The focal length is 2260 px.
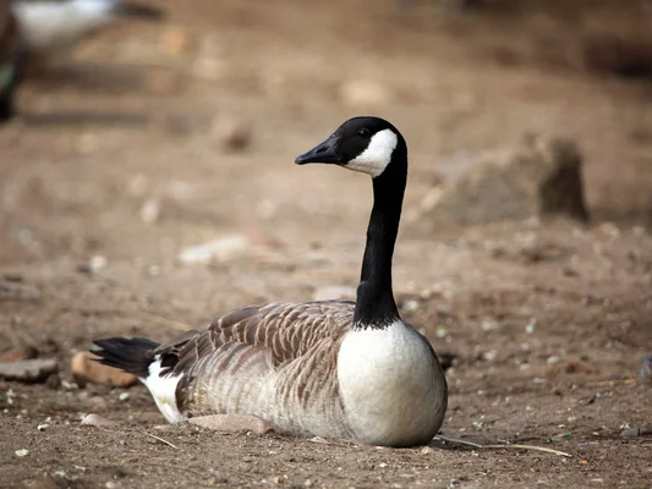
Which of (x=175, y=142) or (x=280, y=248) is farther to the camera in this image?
(x=175, y=142)

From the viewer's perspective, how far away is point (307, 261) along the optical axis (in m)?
17.1

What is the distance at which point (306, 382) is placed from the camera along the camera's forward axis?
1011 centimetres

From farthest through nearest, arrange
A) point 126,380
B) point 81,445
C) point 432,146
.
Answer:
point 432,146
point 126,380
point 81,445

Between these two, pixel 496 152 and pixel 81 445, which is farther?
pixel 496 152

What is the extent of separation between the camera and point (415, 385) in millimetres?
9783

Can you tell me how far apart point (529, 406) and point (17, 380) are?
287cm

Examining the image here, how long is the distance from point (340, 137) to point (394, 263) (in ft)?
21.8

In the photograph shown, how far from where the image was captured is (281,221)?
21576 mm

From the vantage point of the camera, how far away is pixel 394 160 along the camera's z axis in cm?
1025

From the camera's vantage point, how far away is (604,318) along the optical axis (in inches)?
566

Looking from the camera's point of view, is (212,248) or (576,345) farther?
(212,248)

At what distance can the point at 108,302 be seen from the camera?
1528cm

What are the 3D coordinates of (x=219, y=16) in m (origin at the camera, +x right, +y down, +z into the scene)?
(-1.78, -3.81, 37.71)

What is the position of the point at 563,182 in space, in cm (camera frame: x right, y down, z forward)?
(197, -51, 1877)

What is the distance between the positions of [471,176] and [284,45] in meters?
16.6

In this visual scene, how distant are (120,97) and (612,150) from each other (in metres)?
7.59

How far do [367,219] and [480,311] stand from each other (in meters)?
7.03

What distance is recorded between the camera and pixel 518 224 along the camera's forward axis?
18.6 meters

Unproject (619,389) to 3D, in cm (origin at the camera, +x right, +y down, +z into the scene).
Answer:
(163, 80, 1252)

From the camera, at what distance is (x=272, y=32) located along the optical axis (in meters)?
36.2

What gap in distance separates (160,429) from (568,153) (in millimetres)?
9100

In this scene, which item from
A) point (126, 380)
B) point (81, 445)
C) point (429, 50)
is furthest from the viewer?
point (429, 50)
